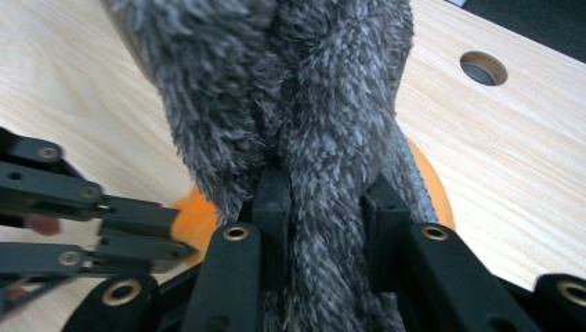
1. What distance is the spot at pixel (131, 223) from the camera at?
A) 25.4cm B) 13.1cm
B
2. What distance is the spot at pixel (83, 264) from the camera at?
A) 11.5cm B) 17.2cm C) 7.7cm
A
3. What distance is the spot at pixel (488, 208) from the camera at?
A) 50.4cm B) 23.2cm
B
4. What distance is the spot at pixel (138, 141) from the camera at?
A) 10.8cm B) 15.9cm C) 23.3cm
C
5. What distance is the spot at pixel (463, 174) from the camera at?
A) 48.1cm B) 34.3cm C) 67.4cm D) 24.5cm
D
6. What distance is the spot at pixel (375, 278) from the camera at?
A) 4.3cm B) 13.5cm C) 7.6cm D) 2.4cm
C
